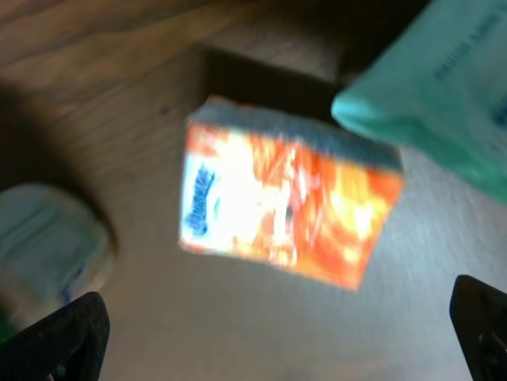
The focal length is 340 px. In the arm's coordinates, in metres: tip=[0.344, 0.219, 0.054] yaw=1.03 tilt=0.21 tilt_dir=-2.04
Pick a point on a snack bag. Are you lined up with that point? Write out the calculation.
Snack bag: pixel (292, 184)
Going straight down, the gripper lands at: (286, 254)
Error right in the image ~ 0.001 m
Error up in the image ~ 0.027 m
Image right, in the arm's axes = (cos(yaw), sin(yaw)) = (cos(1.03), sin(1.03)) = (0.515, 0.857)
Image up, in the arm's axes = (-sin(yaw), cos(yaw)) = (-0.857, 0.515)
Move = error right * image right + error up * image up = 0.001 * (0.515, 0.857) + 0.027 * (-0.857, 0.515) = (-0.023, 0.015) m
Target = tip + move = (0.344, 0.219) + (-0.023, 0.015) = (0.321, 0.234) m
Distance to move = sqrt((-0.023)**2 + 0.015**2) = 0.027 m
Lined up (within 0.02 m)? 0.027 >= 0.02, so no
